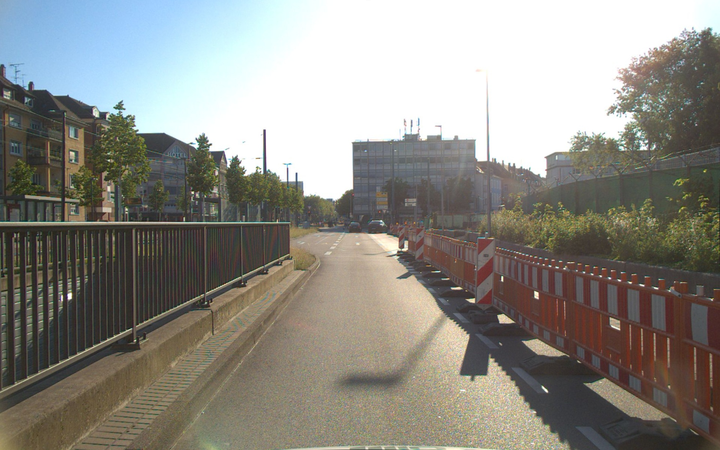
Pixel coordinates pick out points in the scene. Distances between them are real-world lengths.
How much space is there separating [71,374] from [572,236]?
1236 cm

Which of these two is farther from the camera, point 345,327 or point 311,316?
point 311,316

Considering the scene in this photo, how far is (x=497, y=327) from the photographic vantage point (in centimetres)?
860

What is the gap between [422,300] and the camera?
12.0 meters

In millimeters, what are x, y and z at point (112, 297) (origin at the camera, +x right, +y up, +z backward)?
(-1978, -571, -4731)

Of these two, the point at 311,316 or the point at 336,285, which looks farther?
the point at 336,285

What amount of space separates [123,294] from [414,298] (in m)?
8.00

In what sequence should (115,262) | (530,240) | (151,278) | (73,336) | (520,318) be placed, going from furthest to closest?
(530,240)
(520,318)
(151,278)
(115,262)
(73,336)

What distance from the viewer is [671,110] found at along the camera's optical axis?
218 ft

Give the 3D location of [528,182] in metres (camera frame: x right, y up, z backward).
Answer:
(9.54, 2.16, -35.56)

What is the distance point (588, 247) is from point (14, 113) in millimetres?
76545

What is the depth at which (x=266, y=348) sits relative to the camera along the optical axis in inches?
289

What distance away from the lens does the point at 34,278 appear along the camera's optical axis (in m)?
3.48

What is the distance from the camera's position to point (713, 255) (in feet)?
31.0

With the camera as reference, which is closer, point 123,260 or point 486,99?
point 123,260

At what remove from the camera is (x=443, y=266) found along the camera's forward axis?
17.0 m

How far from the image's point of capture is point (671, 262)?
10.4 meters

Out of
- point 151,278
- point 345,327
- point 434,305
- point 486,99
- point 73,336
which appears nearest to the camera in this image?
point 73,336

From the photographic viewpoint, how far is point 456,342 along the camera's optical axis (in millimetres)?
7867

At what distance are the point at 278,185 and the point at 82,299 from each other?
193 feet

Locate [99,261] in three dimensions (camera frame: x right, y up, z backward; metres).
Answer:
(-1.95, -0.28, -4.42)

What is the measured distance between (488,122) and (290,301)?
2103 centimetres

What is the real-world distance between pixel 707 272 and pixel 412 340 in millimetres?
4616
